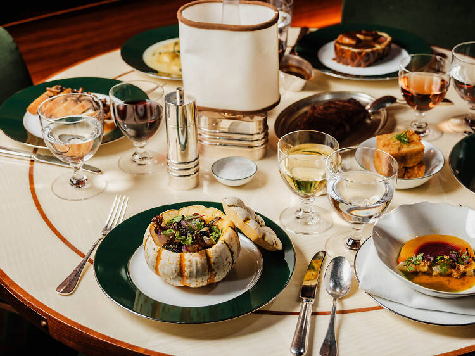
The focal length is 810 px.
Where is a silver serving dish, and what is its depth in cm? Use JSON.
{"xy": [322, 97], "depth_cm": 149.2}
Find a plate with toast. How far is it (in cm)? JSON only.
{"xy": [360, 50], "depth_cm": 158.5}
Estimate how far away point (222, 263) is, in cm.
103.0
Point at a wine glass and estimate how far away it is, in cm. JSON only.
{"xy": [358, 192], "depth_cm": 109.8}
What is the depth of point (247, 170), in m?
1.287
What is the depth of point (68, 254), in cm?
113.4
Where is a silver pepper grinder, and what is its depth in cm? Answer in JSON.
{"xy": [181, 140], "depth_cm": 122.6}
